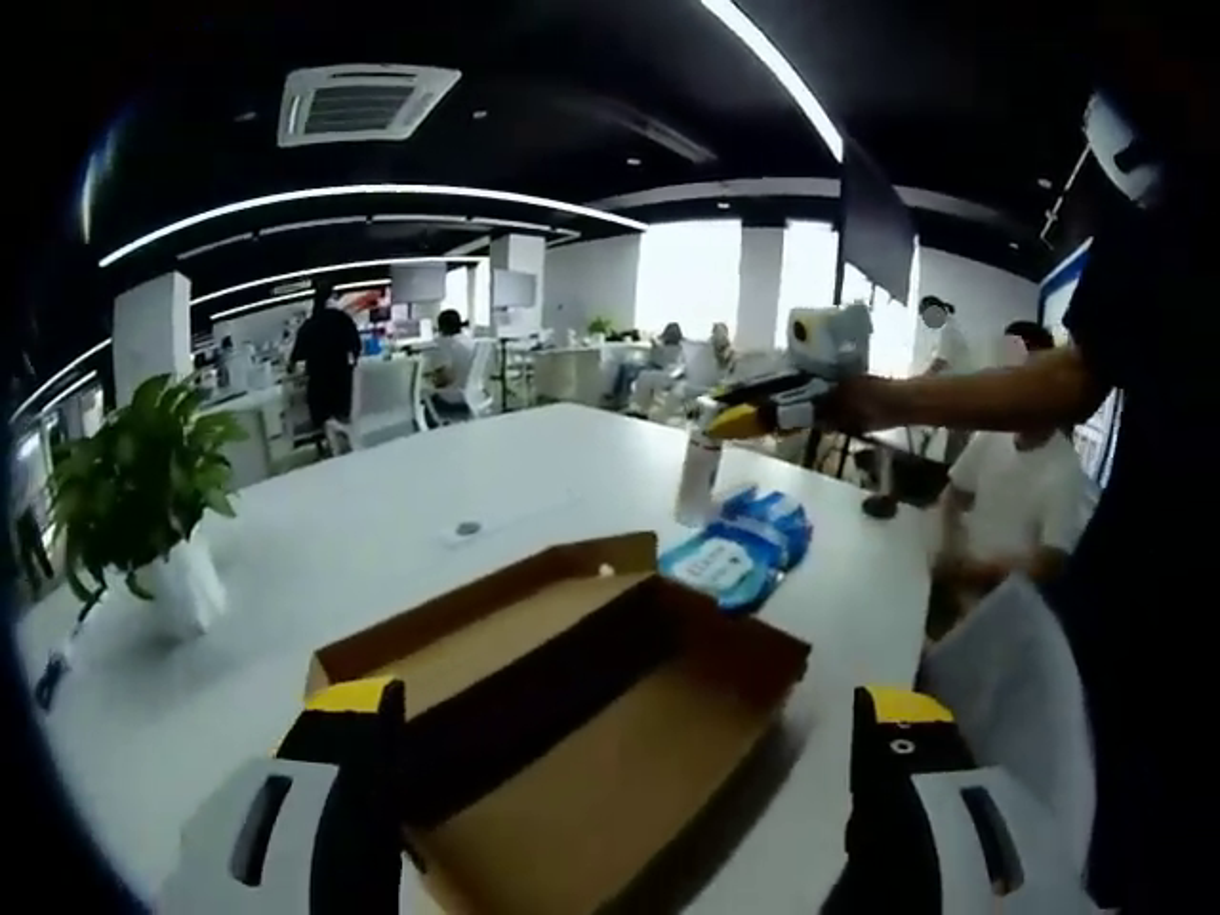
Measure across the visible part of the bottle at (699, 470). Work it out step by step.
Physical size: about 12.1 cm
Edge pixels: (692, 524), (710, 399)
Apparent size = sqrt((710 - 692)^2 + (524 - 399)^2) = 126 px
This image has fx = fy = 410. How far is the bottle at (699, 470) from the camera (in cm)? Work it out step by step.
Depth = focal length * physical size / apparent size = 410 * 12.1 / 126 = 39.4 cm
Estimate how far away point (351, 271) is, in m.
4.353
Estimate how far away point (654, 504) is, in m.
0.689
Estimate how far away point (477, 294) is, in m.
5.234
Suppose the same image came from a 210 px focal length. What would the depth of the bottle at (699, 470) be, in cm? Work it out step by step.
Depth = focal length * physical size / apparent size = 210 * 12.1 / 126 = 20.2 cm
